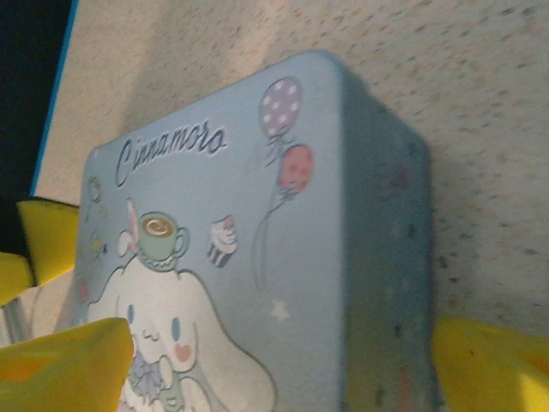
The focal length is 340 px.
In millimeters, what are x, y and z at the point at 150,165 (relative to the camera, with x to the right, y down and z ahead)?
(-53, -19, 141)

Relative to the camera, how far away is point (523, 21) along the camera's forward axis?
0.401 feet

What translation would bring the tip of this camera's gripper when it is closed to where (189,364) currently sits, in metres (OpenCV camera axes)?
(-0.030, 0.017, 0.017)

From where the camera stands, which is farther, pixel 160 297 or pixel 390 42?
pixel 390 42

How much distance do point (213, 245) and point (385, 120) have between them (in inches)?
2.64

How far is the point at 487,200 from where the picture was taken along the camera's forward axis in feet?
0.41

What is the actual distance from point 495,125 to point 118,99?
0.36 meters

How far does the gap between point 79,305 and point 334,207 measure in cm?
16.0

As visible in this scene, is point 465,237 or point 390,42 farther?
point 390,42

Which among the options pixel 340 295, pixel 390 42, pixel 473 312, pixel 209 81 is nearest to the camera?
pixel 340 295

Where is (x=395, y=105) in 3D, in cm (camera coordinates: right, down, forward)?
(5.4, -4.7, 15.2)

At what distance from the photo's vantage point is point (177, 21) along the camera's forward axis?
29.7 centimetres

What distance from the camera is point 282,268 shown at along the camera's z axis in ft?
0.29

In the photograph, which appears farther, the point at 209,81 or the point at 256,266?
the point at 209,81

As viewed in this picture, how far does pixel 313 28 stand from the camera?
189mm

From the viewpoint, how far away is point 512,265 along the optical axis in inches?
4.59

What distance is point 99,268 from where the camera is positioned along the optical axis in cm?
16.3

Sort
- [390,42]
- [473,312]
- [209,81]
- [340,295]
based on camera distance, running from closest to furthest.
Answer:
[340,295] → [473,312] → [390,42] → [209,81]

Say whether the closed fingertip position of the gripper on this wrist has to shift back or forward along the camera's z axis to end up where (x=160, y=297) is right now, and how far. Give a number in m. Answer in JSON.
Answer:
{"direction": "forward", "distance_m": 0.032}

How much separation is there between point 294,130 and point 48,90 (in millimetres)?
682

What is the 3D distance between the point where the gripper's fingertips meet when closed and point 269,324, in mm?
6

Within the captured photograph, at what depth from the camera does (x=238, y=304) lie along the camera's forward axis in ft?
0.32

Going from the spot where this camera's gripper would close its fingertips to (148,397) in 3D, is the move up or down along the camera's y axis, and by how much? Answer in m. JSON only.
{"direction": "down", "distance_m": 0.036}

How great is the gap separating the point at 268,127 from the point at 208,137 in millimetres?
27

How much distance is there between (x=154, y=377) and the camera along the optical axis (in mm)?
123

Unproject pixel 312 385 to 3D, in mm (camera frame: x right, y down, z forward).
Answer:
(9, 41, 78)

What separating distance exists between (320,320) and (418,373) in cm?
5.6
